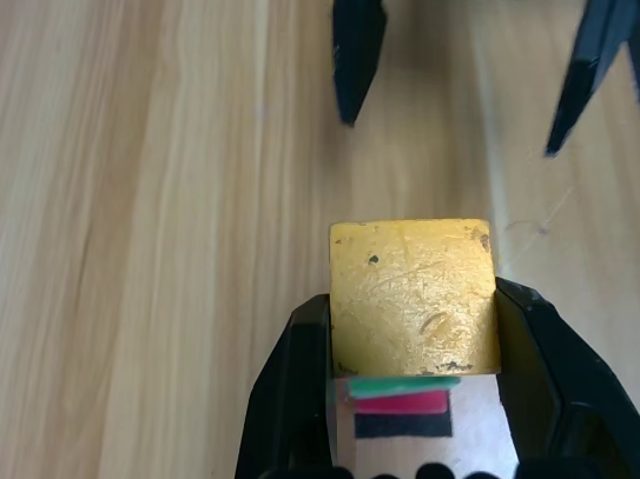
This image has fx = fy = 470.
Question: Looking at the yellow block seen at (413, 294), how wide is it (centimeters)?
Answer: About 4.1 centimeters, judging by the image.

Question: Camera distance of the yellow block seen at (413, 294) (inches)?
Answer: Depth: 4.5 inches.

